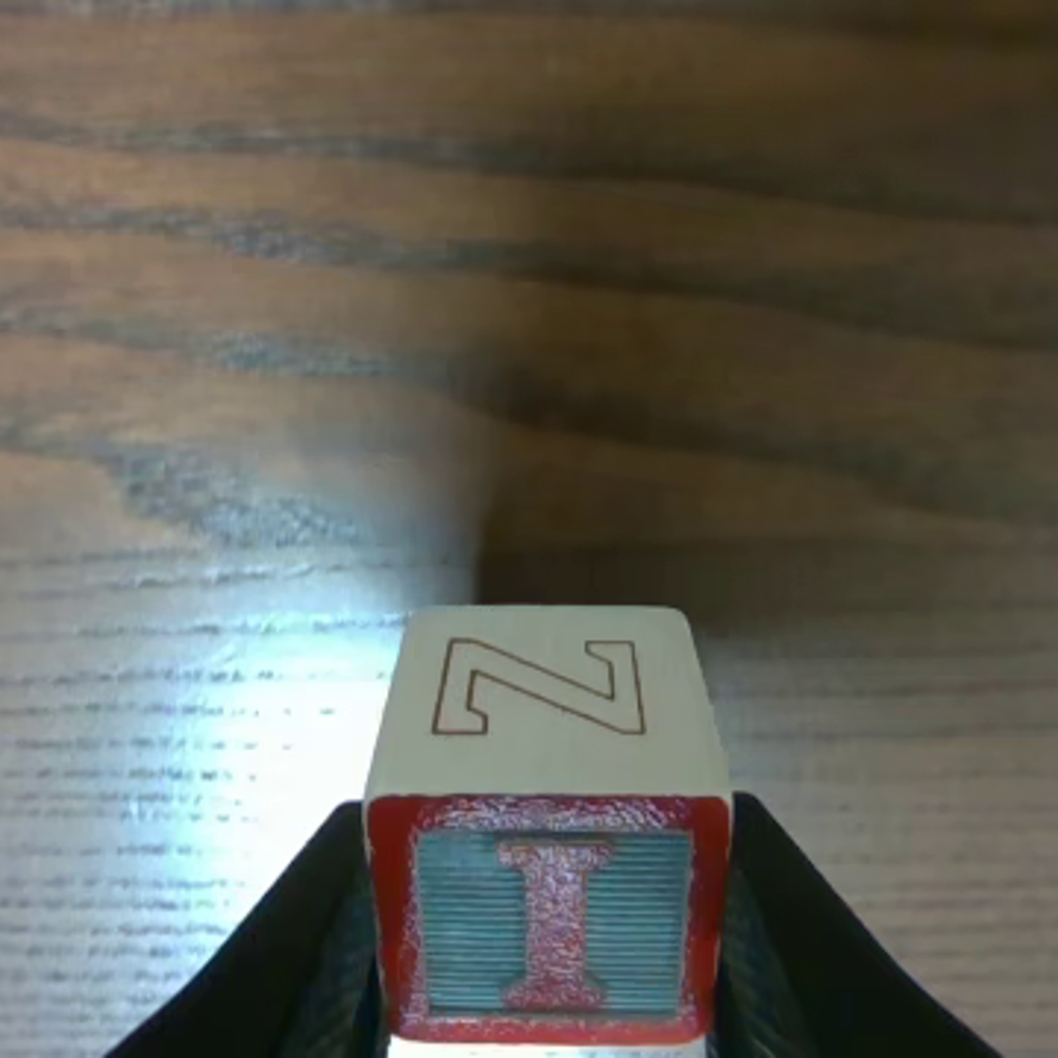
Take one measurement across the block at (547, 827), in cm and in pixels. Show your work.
Actual span ~ 2.9 cm
Endpoints: (365, 827), (730, 827)
Span in pixels = 730 - 365 = 365 px
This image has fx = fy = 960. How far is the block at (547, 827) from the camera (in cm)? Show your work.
Distance = focal length * actual span / span in pixels = 960 * 2.9 / 365 = 7.6 cm
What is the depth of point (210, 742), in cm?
12.6
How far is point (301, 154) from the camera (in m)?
0.110
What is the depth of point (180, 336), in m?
0.115
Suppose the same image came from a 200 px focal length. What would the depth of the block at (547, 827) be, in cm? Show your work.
Distance = focal length * actual span / span in pixels = 200 * 2.9 / 365 = 1.6 cm
